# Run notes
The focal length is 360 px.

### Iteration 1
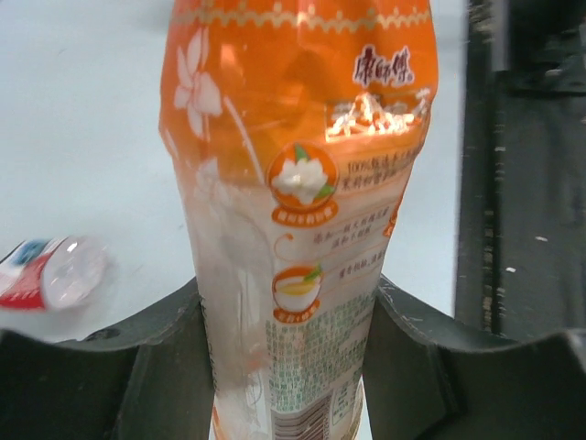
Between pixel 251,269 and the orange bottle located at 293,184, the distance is 2.4 centimeters.
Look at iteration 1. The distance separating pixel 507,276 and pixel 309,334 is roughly 25.0 centimeters.
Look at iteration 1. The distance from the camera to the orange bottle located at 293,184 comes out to 6.8 centimeters.

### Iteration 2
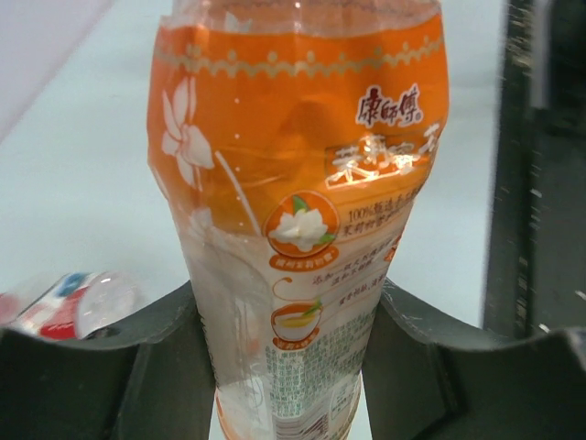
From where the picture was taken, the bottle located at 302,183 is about 6.2 centimeters away.
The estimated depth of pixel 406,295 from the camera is 10.3 centimeters.
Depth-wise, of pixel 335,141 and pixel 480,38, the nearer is pixel 335,141.
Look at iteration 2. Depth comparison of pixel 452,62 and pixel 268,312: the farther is pixel 452,62.
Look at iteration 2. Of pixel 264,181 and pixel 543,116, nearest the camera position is pixel 264,181.
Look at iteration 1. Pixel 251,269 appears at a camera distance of 8.2 centimeters.
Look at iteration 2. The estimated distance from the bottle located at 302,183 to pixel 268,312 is 3.3 centimeters.
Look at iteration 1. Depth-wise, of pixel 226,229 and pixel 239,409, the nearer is pixel 226,229.
